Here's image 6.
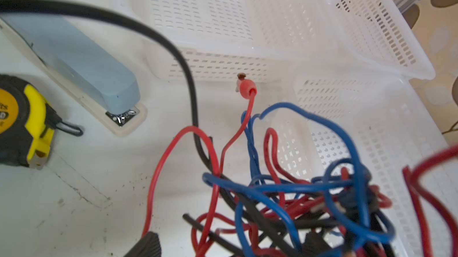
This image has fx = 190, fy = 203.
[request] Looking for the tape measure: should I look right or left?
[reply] Left
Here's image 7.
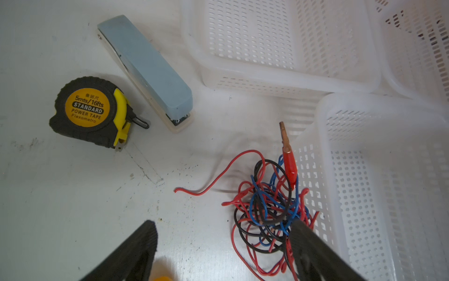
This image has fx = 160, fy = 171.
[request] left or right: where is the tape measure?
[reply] Left
